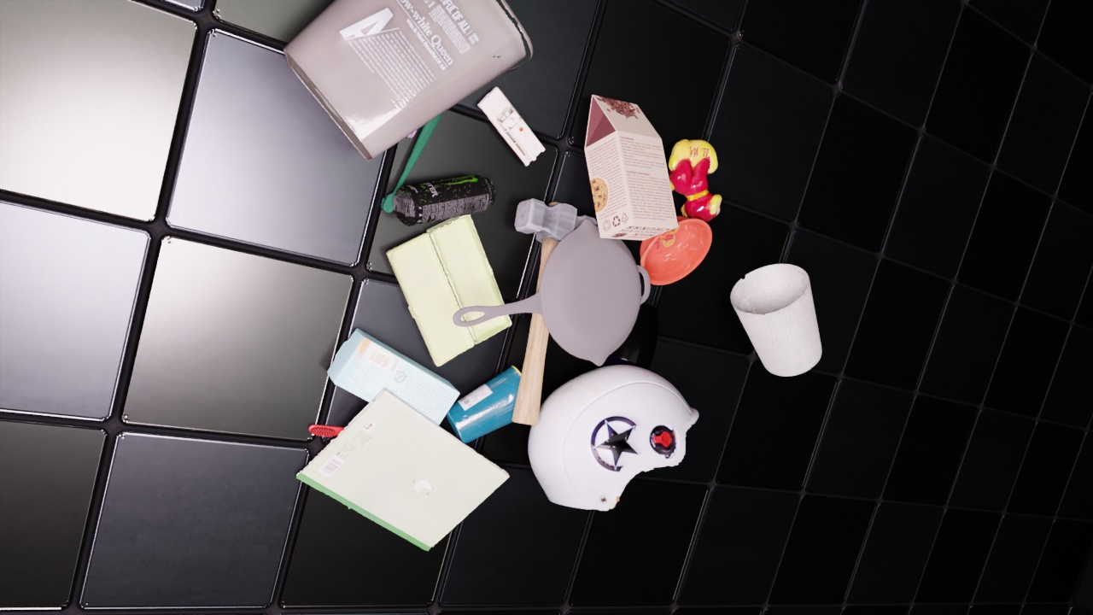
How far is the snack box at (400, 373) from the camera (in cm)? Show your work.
Endpoints: (337, 351), (447, 413)
True size ~ 17.6 cm
Apparent size = sqrt((447 - 337)**2 + (413 - 351)**2) = 126 px
Focal length ~ 780 px
Depth = focal length * true size / apparent size = 780 * 17.6 / 126 = 109.0 cm
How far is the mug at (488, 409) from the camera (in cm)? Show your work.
Endpoints: (448, 422), (520, 376)
True size ~ 12.7 cm
Apparent size = sqrt((520 - 448)**2 + (422 - 376)**2) = 85 px
Depth = focal length * true size / apparent size = 780 * 12.7 / 85 = 116.5 cm
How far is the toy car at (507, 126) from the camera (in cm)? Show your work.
Endpoints: (486, 94), (536, 159)
True size ~ 11.5 cm
Apparent size = sqrt((536 - 486)**2 + (159 - 94)**2) = 82 px
Depth = focal length * true size / apparent size = 780 * 11.5 / 82 = 109.4 cm
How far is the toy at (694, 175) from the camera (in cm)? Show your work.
Endpoints: (691, 139), (700, 219)
True size ~ 12.9 cm
Apparent size = sqrt((700 - 691)**2 + (219 - 139)**2) = 81 px
Depth = focal length * true size / apparent size = 780 * 12.9 / 81 = 124.2 cm
